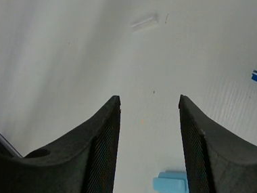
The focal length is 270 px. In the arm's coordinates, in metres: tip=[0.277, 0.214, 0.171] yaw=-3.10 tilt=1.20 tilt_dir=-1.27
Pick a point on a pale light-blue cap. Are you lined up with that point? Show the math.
Pale light-blue cap: at (170, 183)
Spot straight below the gripper: (235, 116)
Gap right in the image ≈ -0.074 m
Gap up in the image ≈ -0.071 m
Image right, in the arm's axes = (cos(yaw), sin(yaw)) = (cos(-3.10), sin(-3.10)) = (-0.999, -0.042)
Image up, in the arm's axes = (-sin(yaw), cos(yaw)) = (0.042, -0.999)
Move = gap right * image right + gap up * image up = -0.074 * (-0.999, -0.042) + (-0.071) * (0.042, -0.999) = (0.071, 0.074) m
Goal = tip + move = (0.277, 0.214) + (0.071, 0.074) = (0.348, 0.288) m
Distance to move = sqrt(0.071^2 + 0.074^2) = 0.103 m
Lined up (within 0.02 m)? 0.103 >= 0.02, so no
